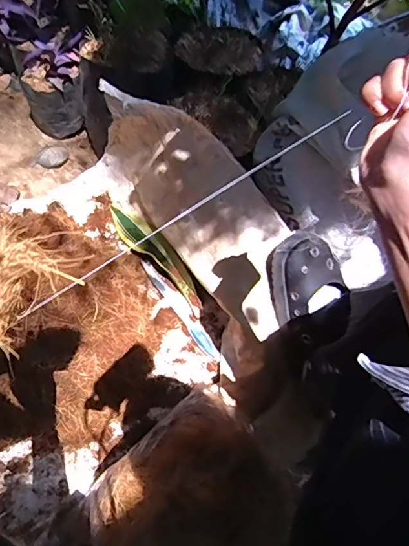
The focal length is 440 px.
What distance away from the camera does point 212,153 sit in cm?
69.6

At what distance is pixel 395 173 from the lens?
0.902 ft

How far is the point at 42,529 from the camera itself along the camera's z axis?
597 millimetres

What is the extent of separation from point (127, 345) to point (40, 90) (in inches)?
21.97

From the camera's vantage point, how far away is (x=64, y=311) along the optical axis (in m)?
0.665

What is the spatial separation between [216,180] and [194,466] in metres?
0.401

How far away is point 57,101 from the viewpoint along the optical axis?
879 mm

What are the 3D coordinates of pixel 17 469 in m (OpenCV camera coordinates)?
(-0.284, 0.299, 0.620)

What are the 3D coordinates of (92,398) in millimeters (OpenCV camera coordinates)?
(-169, 186, 627)

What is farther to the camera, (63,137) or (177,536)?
(63,137)

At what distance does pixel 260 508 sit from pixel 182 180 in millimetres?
498

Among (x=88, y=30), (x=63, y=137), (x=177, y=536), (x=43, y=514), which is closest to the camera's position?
(x=177, y=536)

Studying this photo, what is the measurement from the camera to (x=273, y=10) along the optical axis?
1358mm

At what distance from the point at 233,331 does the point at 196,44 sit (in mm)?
586

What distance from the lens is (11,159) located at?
0.918 metres

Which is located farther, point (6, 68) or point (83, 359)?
point (6, 68)

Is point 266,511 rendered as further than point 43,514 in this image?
No

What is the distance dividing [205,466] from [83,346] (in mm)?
251

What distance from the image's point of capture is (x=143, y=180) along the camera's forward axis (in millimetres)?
832

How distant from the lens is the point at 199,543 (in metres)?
0.517

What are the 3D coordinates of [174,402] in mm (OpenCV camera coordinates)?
(-54, 218, 733)

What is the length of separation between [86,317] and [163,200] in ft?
0.849

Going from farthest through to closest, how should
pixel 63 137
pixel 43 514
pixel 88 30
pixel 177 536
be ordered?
pixel 63 137
pixel 88 30
pixel 43 514
pixel 177 536
